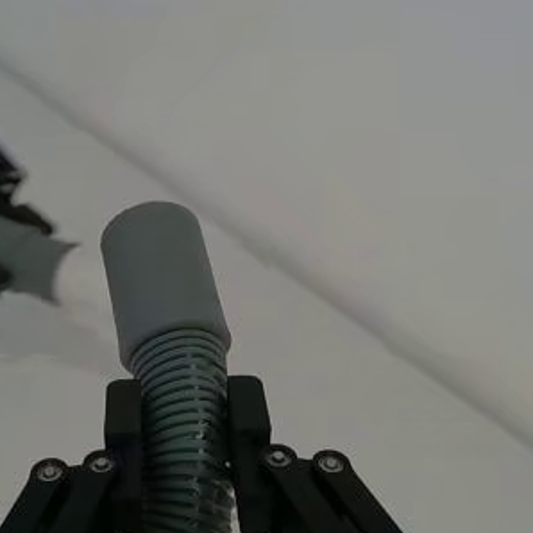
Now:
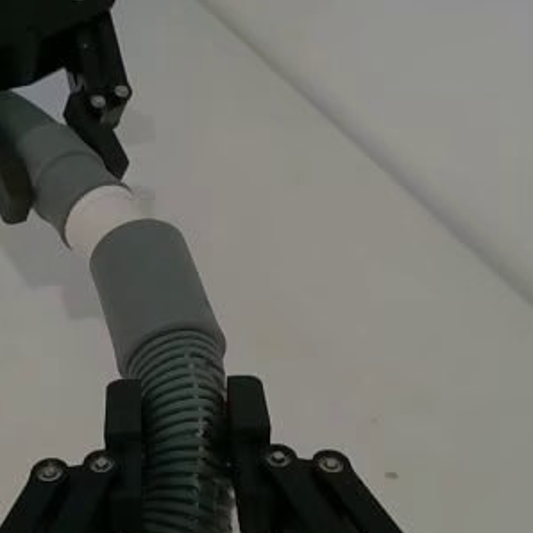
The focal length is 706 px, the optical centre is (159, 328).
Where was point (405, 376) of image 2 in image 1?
hidden
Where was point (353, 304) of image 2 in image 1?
hidden
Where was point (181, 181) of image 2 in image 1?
out of view
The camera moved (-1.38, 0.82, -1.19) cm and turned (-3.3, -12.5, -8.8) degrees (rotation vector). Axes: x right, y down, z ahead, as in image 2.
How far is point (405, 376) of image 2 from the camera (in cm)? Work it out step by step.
Match in image 1: hidden, so can't triangulate
Estimated depth ~ 39.2 cm
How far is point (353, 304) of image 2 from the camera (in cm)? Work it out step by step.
Match in image 1: hidden, so can't triangulate
Estimated depth ~ 42.8 cm
